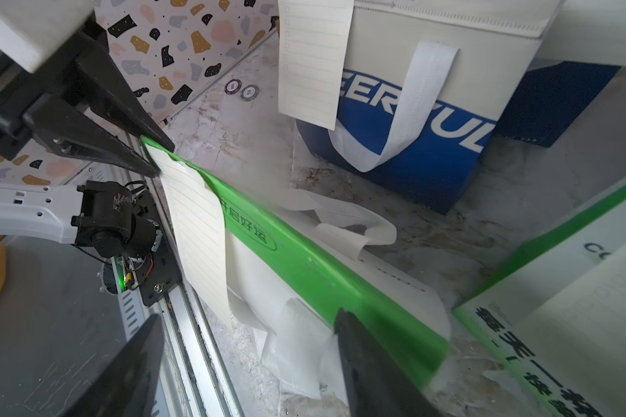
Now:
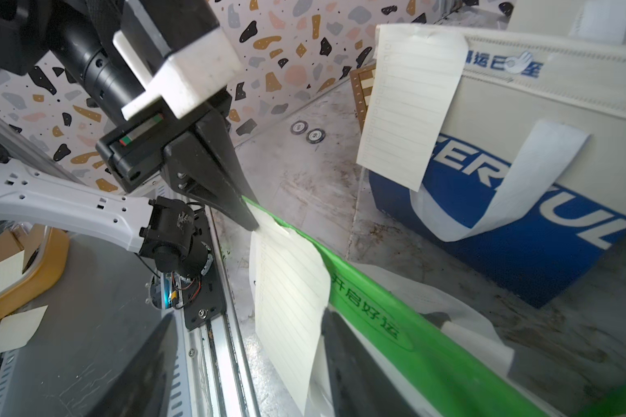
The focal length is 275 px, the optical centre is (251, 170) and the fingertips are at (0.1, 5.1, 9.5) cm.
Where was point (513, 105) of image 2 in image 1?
[398, 30]
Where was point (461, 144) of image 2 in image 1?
[364, 77]
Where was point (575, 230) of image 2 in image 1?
[458, 140]
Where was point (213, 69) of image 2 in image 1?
[52, 11]
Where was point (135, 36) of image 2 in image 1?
out of view
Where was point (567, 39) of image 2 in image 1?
out of view
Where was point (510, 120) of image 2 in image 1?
[397, 46]
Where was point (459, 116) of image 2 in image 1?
[359, 49]
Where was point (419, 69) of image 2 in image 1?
[317, 5]
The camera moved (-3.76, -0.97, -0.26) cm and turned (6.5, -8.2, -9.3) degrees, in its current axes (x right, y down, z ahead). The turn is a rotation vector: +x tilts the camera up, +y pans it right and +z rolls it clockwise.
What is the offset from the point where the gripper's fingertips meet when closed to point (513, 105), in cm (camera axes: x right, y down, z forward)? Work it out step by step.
Same point in image 1: (398, 30)
Lens distortion: small
Without the rotation = (398, 30) rotated by (-6.5, 8.2, 9.3) degrees = (464, 85)
Shift in x = 464 - 513 = -49 px
Pixels from centre = 464 - 251 = 213 px
Depth = (focal length * move right - pixels from centre * move ahead) / shift = (275 * (-3.76) - 213 * (-0.26)) / (-49) = (-1034 - (-55.38)) / (-49) = -978.62 / (-49) = 20.0 cm
Right of the camera ≈ 19.1 cm
Down from the camera ≈ -4.4 cm
From the fingertips = (right, down, depth) - fingertips = (19.1, -4.4, 20.0) - (0.1, 5.1, 9.5) = (19.0, -9.5, 10.5) cm
Between the fingers? no
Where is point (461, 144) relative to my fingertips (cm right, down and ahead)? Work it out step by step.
Same point in image 1: (364, 77)
Lens distortion: small
Without the rotation = (364, 77) rotated by (-6.5, 8.2, 9.3) degrees = (421, 128)
Shift in x = 421 - 461 = -40 px
Pixels from centre = 421 - 251 = 170 px
Depth = (focal length * move right - pixels from centre * move ahead) / shift = (275 * (-3.76) - 170 * (-0.26)) / (-40) = (-1034 - (-44.2)) / (-40) = -989.8 / (-40) = 24.7 cm
Right of the camera = (x - centre x) * depth / focal length = (461 - 251) * 24.7 / 275 = 18.9 cm
Down from the camera = (y - centre y) * depth / focal length = (144 - 170) * 24.7 / 275 = -2.3 cm
From the fingertips = (right, down, depth) - fingertips = (18.9, -2.3, 24.7) - (0.1, 5.1, 9.5) = (18.8, -7.4, 15.2) cm
Between the fingers? no
